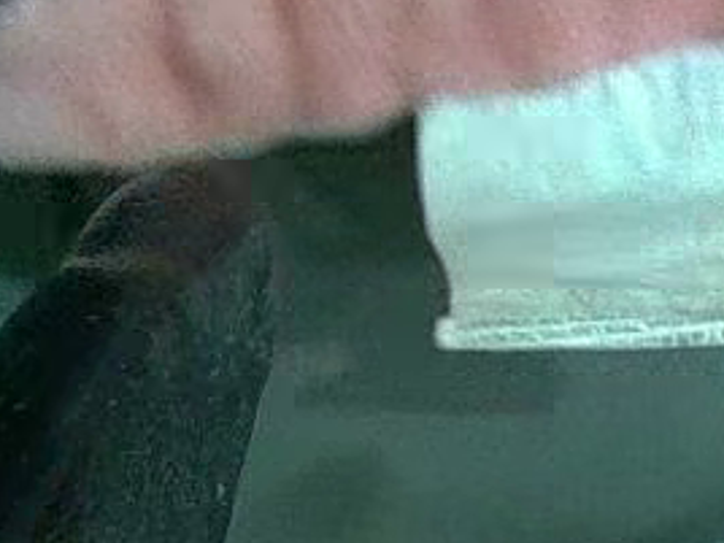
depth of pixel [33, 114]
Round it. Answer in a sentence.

The estimated depth of pixel [33, 114] from the camera is 14 cm.

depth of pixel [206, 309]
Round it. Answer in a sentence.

The estimated depth of pixel [206, 309] from the camera is 9 cm.

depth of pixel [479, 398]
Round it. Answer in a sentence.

The estimated depth of pixel [479, 398] from the camera is 18 cm.

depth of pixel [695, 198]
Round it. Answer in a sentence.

The estimated depth of pixel [695, 198] from the camera is 13 cm.

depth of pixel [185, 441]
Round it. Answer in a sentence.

The estimated depth of pixel [185, 441] from the camera is 8 cm.

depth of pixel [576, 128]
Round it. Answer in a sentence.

The estimated depth of pixel [576, 128] from the camera is 12 cm.

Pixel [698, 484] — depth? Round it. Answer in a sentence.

Pixel [698, 484] lies at roughly 20 cm from the camera.

